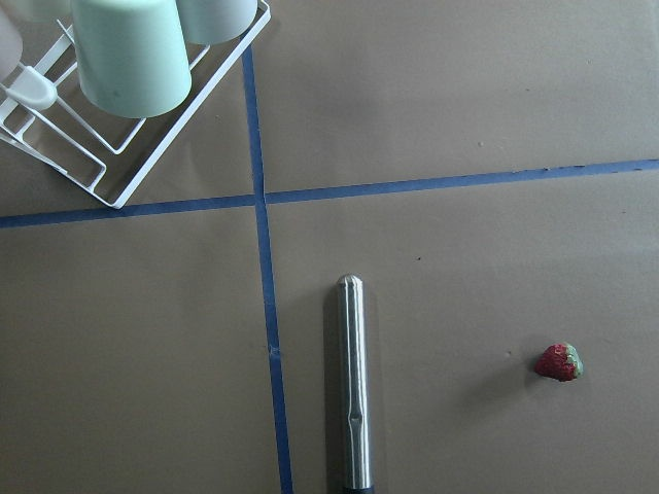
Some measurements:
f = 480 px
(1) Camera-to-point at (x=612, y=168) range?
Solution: 44.5 cm
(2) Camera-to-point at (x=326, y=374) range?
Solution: 40.9 cm
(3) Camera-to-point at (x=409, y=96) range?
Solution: 43.9 cm
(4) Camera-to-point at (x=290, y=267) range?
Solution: 41.7 cm
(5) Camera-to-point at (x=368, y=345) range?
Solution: 41.4 cm
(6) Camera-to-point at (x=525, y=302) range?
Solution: 42.7 cm
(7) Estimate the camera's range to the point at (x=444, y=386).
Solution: 41.5 cm
